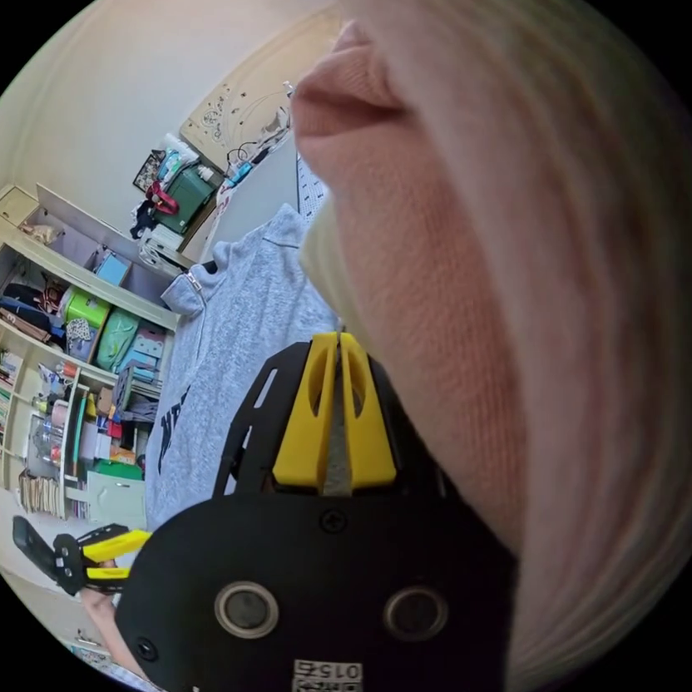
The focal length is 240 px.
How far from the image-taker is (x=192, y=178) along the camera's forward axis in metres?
1.78

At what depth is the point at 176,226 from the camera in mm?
2125

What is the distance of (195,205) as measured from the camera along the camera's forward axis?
1.99 m

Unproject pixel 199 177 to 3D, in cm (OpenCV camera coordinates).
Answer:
(-157.2, -180.8, 185.3)

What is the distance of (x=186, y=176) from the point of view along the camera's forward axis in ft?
5.60

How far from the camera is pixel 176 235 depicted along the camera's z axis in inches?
86.08

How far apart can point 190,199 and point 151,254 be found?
0.78m

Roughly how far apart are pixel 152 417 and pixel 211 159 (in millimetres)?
2926

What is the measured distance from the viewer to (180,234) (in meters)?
2.23

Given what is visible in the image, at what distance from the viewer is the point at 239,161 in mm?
1566

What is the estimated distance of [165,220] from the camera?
2005mm

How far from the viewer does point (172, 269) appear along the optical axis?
230.0cm

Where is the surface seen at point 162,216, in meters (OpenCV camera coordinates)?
(-2.076, -1.464, 1.948)

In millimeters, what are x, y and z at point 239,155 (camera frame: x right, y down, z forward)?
(-933, -1689, 1555)
